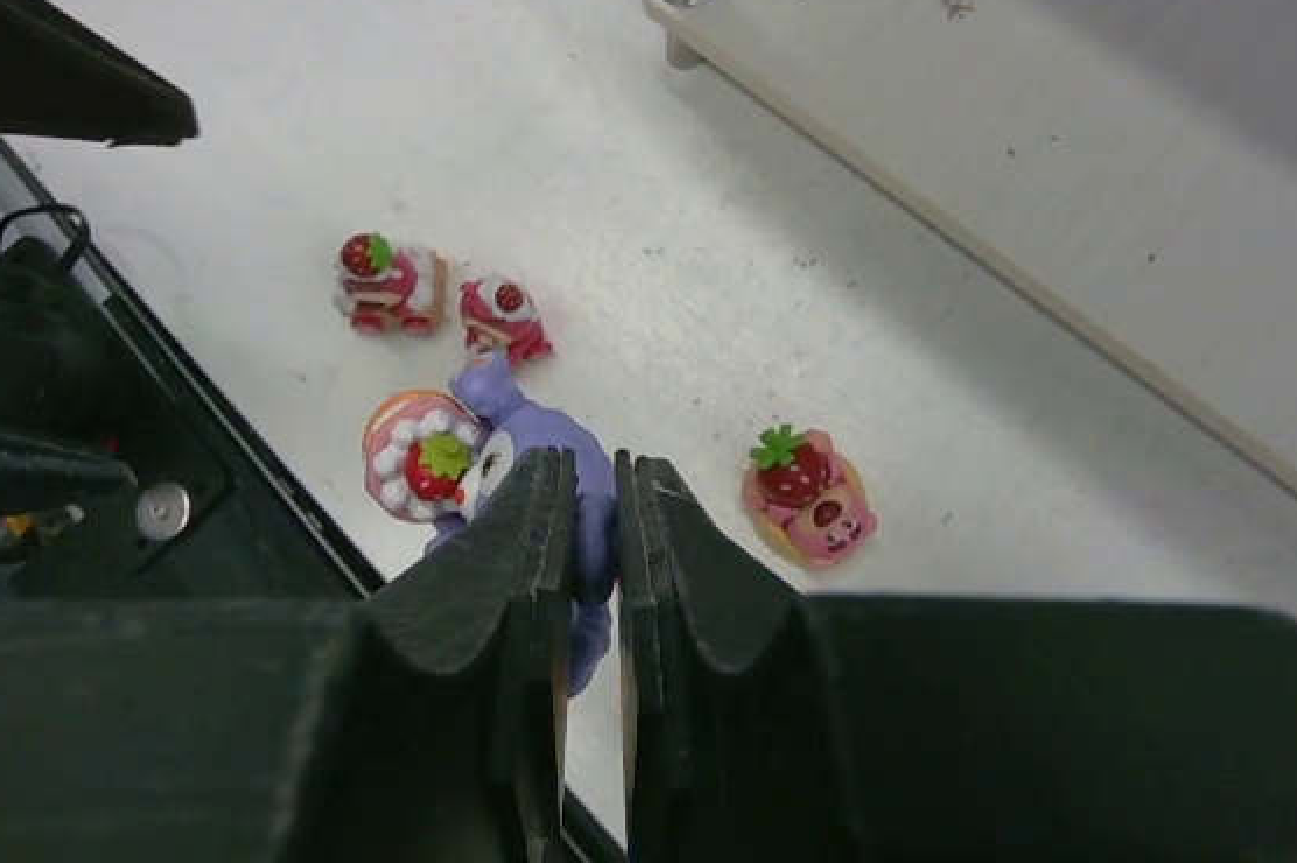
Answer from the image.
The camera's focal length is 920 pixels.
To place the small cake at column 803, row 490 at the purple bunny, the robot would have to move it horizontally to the left in the image.
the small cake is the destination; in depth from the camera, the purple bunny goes farther
